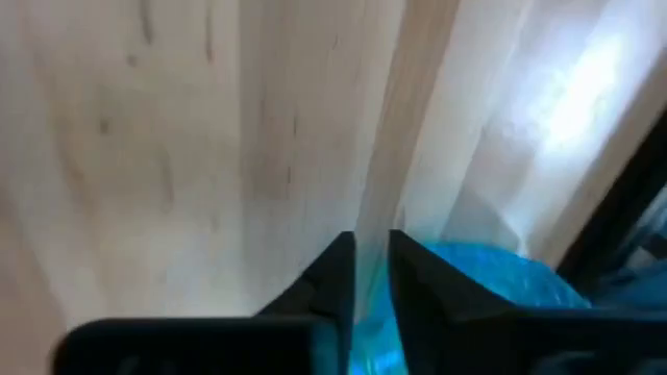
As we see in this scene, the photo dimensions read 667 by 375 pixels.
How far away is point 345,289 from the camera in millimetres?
69

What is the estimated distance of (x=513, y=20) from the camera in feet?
0.344

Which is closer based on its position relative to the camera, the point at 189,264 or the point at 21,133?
the point at 21,133

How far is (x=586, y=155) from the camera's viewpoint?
0.506ft

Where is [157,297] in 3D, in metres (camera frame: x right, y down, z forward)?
(-0.066, 0.039, 0.121)

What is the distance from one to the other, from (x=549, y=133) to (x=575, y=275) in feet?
0.356

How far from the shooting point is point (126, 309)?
0.392 ft

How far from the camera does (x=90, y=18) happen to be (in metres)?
0.073

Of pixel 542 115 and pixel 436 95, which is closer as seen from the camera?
pixel 436 95

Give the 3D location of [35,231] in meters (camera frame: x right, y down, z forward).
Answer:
(-0.086, 0.012, 0.094)

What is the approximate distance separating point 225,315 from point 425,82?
0.394 ft

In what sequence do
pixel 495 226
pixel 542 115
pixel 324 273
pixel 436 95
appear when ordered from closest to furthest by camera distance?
pixel 324 273
pixel 436 95
pixel 542 115
pixel 495 226

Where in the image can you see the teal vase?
(504, 275)

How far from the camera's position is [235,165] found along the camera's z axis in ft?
0.336

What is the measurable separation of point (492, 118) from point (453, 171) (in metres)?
0.024

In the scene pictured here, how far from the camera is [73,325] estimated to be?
116 mm

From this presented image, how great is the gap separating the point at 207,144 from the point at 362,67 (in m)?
0.050

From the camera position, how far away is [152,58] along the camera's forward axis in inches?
3.16
